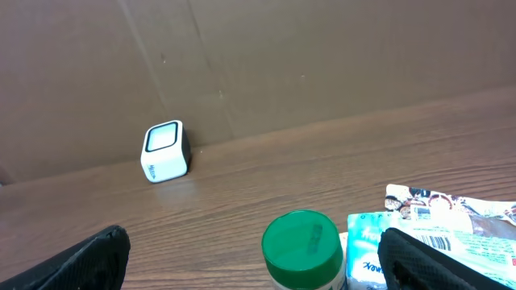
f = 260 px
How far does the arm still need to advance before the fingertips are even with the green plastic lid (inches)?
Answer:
About 3.3 inches
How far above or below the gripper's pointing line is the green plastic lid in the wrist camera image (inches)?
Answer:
Down by 3.6 inches
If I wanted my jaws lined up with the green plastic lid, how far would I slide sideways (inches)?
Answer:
Right by 1.4 inches
